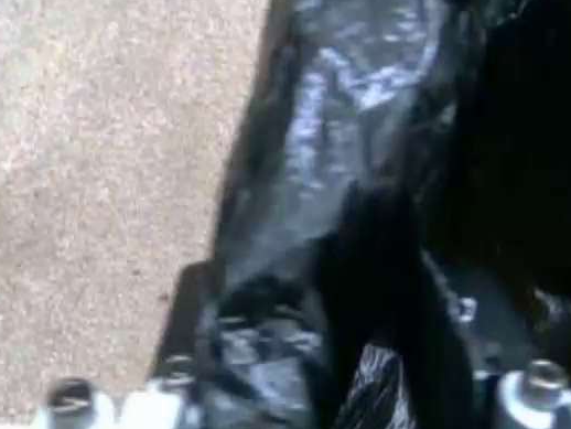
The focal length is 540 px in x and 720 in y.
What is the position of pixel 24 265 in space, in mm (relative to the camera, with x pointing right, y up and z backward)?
(-156, -23, -319)

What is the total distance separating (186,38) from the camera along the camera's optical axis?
398 millimetres

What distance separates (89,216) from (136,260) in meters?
0.036

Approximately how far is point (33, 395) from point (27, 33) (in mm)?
186

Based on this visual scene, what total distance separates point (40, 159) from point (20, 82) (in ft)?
0.149

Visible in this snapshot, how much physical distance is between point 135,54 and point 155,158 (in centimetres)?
6.4

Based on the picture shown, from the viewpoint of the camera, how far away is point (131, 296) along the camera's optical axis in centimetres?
32.6

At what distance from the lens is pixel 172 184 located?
35.7cm

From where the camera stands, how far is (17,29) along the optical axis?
1.209 feet

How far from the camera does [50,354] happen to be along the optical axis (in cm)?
30.5

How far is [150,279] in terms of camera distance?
1.089ft

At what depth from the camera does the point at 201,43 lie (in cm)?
39.9

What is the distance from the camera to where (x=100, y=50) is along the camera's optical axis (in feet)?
1.242

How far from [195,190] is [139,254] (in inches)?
1.96

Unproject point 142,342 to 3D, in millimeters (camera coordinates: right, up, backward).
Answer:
(-85, -58, -318)

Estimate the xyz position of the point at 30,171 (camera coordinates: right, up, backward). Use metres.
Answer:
(-0.160, 0.020, -0.339)

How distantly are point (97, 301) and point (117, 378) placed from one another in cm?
3.8

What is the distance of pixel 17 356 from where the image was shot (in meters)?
0.301

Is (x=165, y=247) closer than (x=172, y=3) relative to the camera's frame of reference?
Yes
